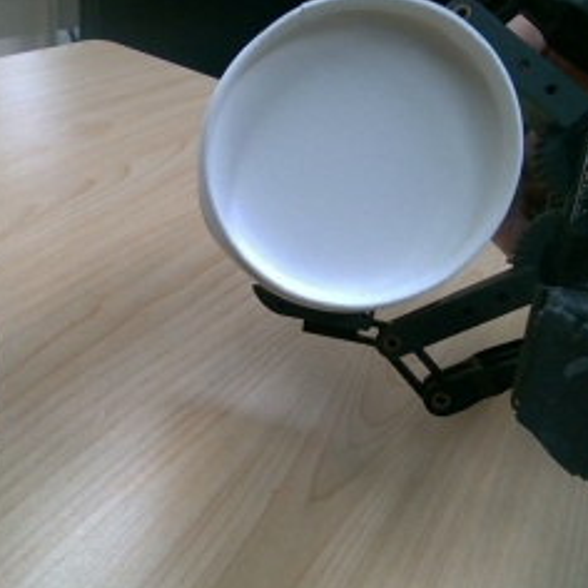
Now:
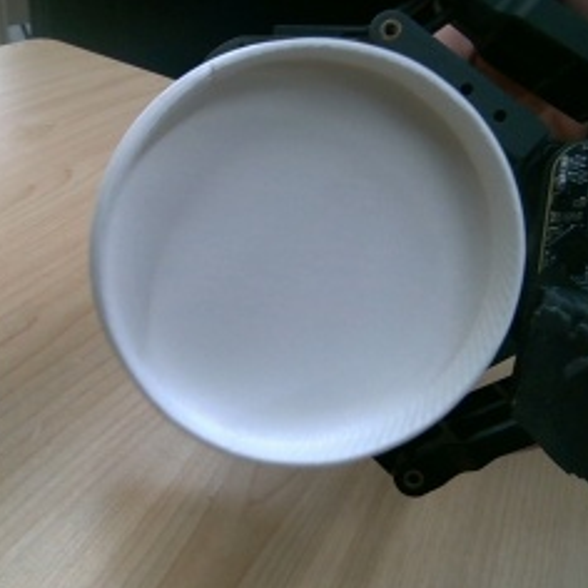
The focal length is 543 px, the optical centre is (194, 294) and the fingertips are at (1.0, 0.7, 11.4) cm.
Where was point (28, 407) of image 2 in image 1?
[91, 392]
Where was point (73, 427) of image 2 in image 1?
[136, 413]
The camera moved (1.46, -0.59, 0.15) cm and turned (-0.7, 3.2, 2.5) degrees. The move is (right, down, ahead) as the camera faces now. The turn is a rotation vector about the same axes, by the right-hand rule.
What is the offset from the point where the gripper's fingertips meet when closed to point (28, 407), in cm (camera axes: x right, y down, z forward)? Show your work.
Match in image 1: (91, 392)
Lens distortion: small
With the camera's turn undone = (91, 392) rotated by (0.7, -3.2, -2.5) degrees = (64, 391)
Shift in x = 64 - 28 = 36 px
Pixels from centre = 64 - 194 = -130 px
Depth = (focal length * move right - pixels from centre * move ahead) / shift = (543 * 1.46 - (-130) * 0.15) / 36 = (792.78 - (-19.5)) / 36 = 812.28 / 36 = 22.6 cm
Right of the camera = (x - centre x) * depth / focal length = (28 - 194) * 22.6 / 543 = -6.9 cm
Down from the camera = (y - centre y) * depth / focal length = (407 - 294) * 22.6 / 543 = 4.7 cm
From the fingertips = (right, down, depth) - fingertips = (-6.9, 4.7, 22.6) - (1.0, 0.7, 11.4) = (-7.9, 4.0, 11.2) cm
Is that point where the fingertips would close? no
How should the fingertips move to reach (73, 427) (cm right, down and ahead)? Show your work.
Match in image 1: (136, 413)
Lens distortion: small
With the camera's turn undone = (136, 413) rotated by (0.7, -3.2, -2.5) degrees = (110, 410)
Shift in x = 110 - 73 = 37 px
Pixels from centre = 110 - 194 = -84 px
Depth = (focal length * move right - pixels from centre * move ahead) / shift = (543 * 1.46 - (-84) * 0.15) / 37 = (792.78 - (-12.6)) / 37 = 805.38 / 37 = 21.8 cm
Right of the camera = (x - centre x) * depth / focal length = (73 - 194) * 21.8 / 543 = -4.9 cm
Down from the camera = (y - centre y) * depth / focal length = (427 - 294) * 21.8 / 543 = 5.3 cm
From the fingertips = (right, down, depth) - fingertips = (-4.9, 5.3, 21.8) - (1.0, 0.7, 11.4) = (-5.9, 4.6, 10.4) cm
Is that point where the fingertips would close? no
